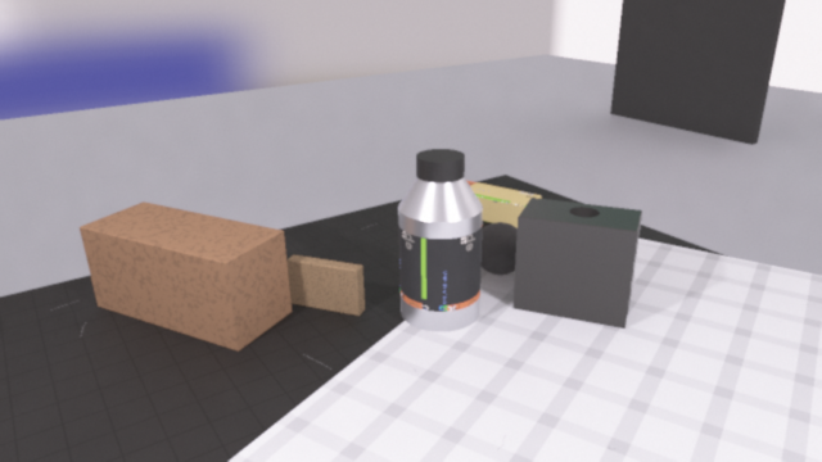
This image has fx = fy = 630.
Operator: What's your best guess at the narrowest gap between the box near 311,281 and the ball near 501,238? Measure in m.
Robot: 0.092
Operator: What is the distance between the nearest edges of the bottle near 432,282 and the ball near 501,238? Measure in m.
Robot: 0.028
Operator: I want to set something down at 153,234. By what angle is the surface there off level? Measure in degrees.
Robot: 0
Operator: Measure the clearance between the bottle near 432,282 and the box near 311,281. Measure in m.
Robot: 0.025
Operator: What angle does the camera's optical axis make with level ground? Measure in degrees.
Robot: 23
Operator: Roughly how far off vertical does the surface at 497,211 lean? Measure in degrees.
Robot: 0
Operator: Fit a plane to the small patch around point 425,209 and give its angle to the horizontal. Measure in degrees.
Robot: 57
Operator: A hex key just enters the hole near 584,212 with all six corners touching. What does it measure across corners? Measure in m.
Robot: 0.019
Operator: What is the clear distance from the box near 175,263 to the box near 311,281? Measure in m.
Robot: 0.009
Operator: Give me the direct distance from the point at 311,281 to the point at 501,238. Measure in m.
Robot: 0.139
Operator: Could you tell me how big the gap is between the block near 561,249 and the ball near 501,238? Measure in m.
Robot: 0.006
